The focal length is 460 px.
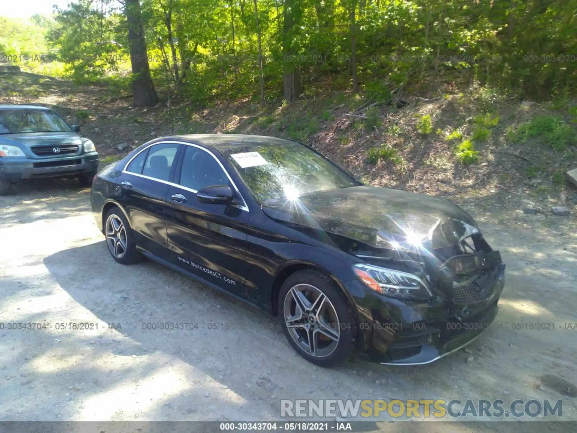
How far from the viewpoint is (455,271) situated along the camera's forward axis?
3441 mm

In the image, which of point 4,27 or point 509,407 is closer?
point 509,407

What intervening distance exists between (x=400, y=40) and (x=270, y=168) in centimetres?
937

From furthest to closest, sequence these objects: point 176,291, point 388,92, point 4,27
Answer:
1. point 4,27
2. point 388,92
3. point 176,291

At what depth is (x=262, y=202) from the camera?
404 cm

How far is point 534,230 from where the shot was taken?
6.70 m

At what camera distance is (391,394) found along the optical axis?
3293mm

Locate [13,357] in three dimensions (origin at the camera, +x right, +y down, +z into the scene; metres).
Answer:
(-2.21, 1.13, 3.73)

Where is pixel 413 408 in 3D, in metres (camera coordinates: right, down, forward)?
(0.85, 1.30, 3.14)

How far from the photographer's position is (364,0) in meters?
11.5

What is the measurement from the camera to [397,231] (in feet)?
11.6

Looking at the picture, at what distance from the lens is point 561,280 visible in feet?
16.7

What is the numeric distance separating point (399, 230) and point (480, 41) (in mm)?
9357

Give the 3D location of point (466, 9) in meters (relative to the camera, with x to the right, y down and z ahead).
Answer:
(4.22, -4.91, 10.98)

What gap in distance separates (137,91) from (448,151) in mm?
12220

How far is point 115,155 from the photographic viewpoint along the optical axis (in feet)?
43.5

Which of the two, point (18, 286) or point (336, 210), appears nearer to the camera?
point (336, 210)

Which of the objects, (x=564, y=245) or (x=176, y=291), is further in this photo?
(x=564, y=245)

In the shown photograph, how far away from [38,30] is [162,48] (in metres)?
41.4

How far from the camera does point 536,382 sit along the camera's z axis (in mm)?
3391

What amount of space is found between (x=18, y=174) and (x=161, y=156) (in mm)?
5210

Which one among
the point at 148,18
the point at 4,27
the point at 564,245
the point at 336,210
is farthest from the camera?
the point at 4,27

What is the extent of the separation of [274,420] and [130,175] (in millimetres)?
3522
